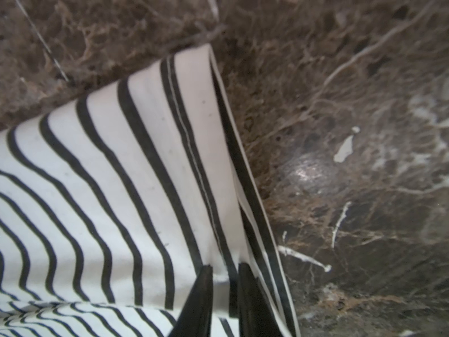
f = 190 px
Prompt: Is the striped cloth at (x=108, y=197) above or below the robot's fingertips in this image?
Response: Above

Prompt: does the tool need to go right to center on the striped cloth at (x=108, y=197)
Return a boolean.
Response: False

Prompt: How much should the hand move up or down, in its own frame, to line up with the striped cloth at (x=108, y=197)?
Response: 0.038 meters up

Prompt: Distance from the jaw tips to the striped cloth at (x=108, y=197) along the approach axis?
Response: 0.008 meters

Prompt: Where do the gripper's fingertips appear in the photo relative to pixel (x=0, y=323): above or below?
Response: Above

